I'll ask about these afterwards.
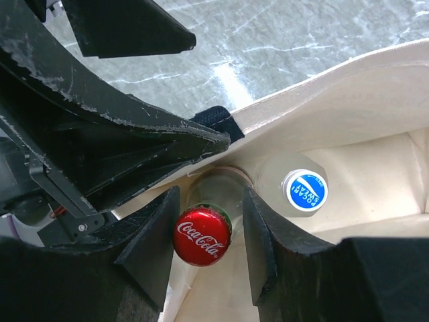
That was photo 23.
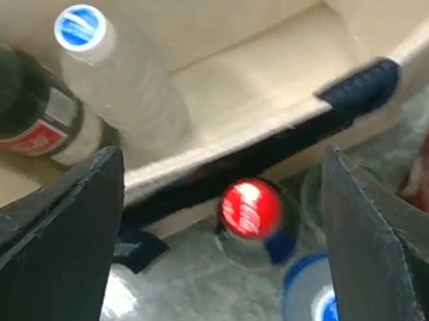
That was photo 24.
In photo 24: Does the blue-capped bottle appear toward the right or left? left
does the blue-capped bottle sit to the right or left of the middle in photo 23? right
